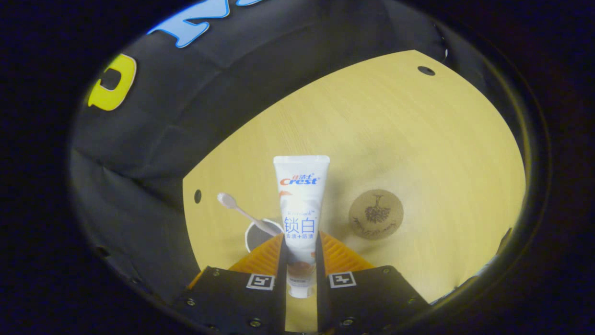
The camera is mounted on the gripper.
point (284,278) depth (from camera): 7.7 centimetres
farther one between point (297,207) and point (335,214): Point (335,214)
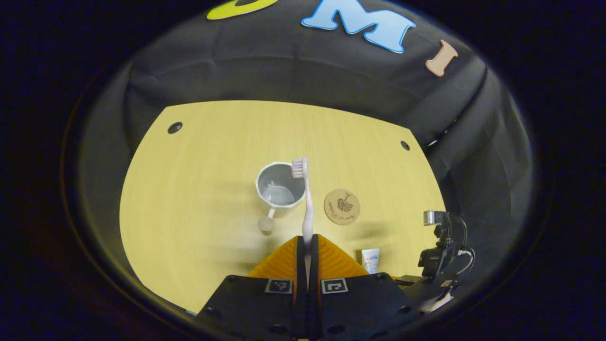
point (206,212) depth (from camera): 27.2 centimetres
farther one between point (347,148) and point (229,130): Point (347,148)
